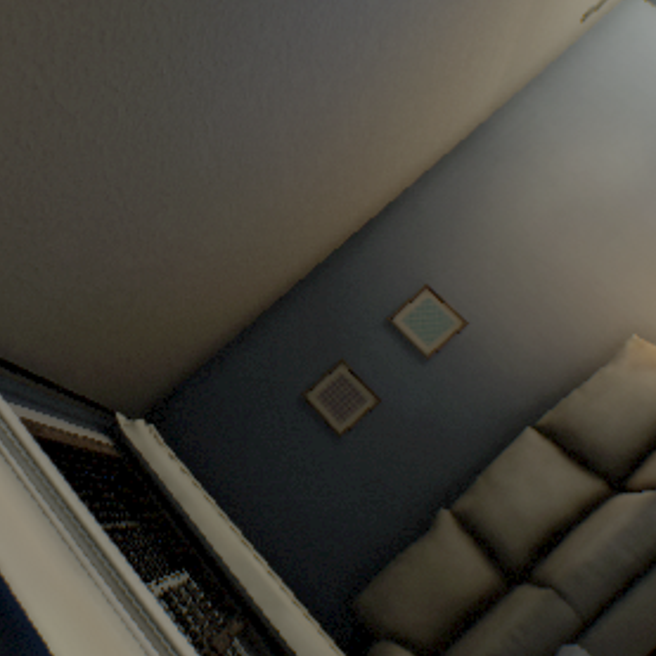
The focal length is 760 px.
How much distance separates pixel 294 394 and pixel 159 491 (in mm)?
1134

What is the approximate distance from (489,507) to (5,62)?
11.7 ft

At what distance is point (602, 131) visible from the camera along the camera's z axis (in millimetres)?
5335

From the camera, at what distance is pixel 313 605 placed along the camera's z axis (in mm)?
4663

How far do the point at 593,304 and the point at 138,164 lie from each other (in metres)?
3.50

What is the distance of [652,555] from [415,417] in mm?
1488

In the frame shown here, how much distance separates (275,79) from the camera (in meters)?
2.62

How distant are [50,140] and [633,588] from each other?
10.3 feet

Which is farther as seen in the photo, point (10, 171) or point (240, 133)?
point (240, 133)

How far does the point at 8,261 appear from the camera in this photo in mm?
2217

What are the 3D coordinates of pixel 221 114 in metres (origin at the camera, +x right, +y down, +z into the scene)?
(-0.37, -0.74, 2.52)

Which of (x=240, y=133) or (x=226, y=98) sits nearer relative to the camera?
(x=226, y=98)

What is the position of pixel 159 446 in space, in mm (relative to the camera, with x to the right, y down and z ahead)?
(-891, 599, 3903)

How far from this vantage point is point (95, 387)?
375 centimetres

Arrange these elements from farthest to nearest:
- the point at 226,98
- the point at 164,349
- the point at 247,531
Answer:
the point at 247,531, the point at 164,349, the point at 226,98

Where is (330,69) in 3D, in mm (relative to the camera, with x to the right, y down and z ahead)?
(-6, -1004, 2894)

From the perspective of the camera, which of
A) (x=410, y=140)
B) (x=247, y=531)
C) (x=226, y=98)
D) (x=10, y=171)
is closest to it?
(x=10, y=171)

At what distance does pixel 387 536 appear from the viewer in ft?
15.6

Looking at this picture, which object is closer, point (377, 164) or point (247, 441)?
point (377, 164)

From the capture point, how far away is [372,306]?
506 cm

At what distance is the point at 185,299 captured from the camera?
372 centimetres

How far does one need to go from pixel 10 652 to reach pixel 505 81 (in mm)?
4499

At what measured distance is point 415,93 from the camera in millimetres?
3858
